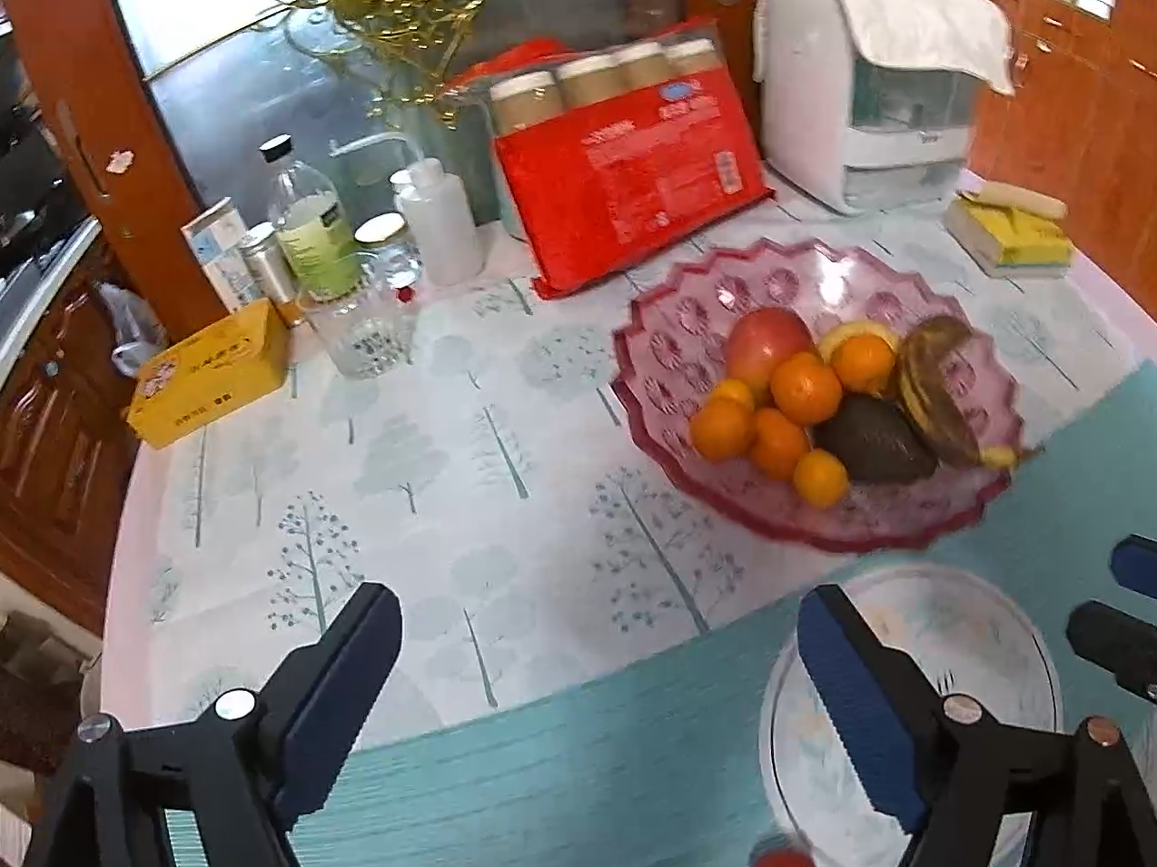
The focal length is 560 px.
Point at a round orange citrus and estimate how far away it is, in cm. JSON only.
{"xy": [724, 422], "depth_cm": 32.0}
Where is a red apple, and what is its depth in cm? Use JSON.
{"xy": [765, 336], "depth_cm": 35.2}
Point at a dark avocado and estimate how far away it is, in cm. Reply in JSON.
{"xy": [865, 435], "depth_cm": 30.9}
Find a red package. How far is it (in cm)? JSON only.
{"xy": [623, 176], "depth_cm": 45.3}
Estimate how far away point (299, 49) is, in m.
0.419
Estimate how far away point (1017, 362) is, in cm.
39.6
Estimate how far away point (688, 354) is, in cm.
39.5
